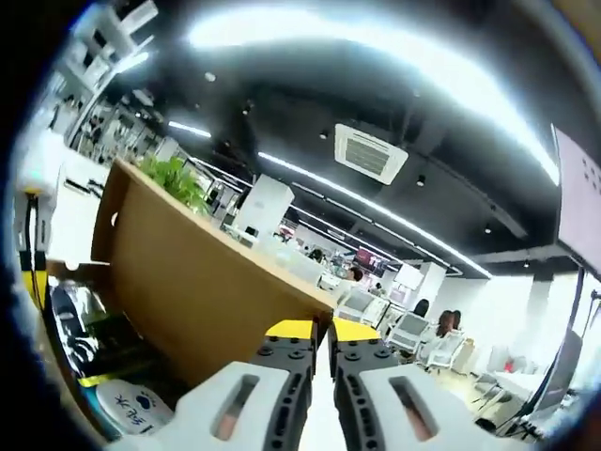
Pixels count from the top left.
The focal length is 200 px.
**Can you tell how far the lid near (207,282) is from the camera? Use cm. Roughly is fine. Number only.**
11

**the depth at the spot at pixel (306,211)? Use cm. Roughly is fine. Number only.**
472

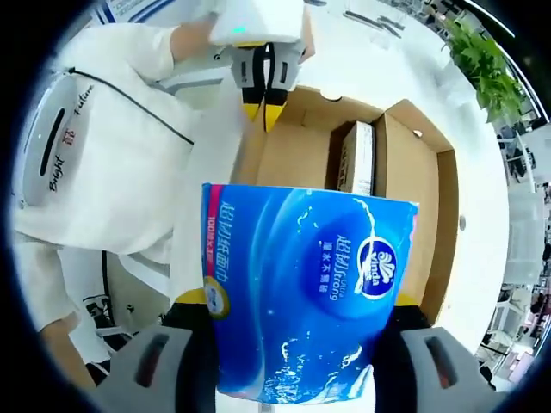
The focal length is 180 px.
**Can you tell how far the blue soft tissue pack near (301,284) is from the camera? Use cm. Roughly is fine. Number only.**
6

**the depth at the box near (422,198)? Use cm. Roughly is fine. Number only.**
21

